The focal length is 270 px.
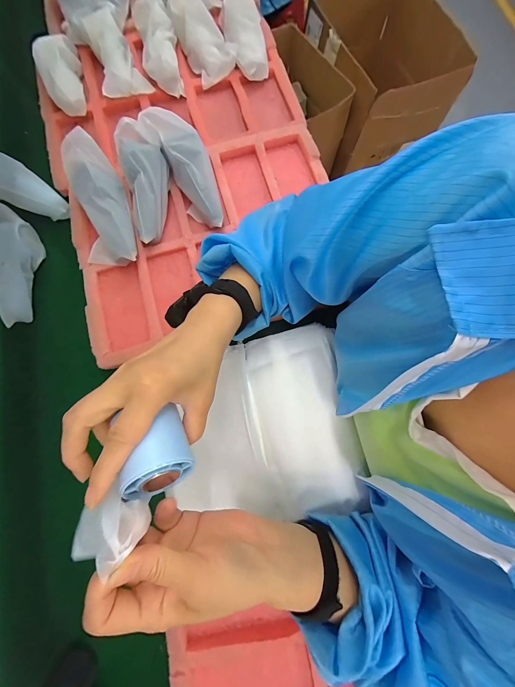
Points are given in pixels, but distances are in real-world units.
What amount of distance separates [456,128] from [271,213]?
0.639 feet

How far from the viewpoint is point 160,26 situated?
49.5 centimetres

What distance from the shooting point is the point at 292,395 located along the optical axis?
0.391m

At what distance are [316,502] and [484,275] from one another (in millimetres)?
306

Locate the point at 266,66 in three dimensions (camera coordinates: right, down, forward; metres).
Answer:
(0.016, -0.514, 0.503)

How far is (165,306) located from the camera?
42.8 cm

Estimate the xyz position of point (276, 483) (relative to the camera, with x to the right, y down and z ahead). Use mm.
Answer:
(25, 181, 352)

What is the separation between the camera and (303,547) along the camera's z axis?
0.236 meters

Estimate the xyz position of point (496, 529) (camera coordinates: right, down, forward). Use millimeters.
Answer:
(152, 118, 172)

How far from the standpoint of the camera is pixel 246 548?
0.202 metres

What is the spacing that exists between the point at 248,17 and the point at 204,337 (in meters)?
0.644

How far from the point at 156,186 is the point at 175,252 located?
0.332 ft

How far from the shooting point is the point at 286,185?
476mm

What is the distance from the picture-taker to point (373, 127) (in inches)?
36.73

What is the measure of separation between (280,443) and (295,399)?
0.210 feet

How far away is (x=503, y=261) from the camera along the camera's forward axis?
152 mm

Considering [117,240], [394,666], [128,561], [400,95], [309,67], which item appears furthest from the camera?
[309,67]

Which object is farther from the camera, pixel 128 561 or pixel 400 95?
pixel 400 95

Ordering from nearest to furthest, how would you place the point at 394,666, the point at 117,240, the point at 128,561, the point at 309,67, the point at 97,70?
the point at 128,561 → the point at 394,666 → the point at 117,240 → the point at 97,70 → the point at 309,67

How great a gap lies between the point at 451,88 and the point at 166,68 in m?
0.956

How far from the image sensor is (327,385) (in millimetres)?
381

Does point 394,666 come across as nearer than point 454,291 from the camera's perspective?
No

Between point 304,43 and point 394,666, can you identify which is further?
point 304,43
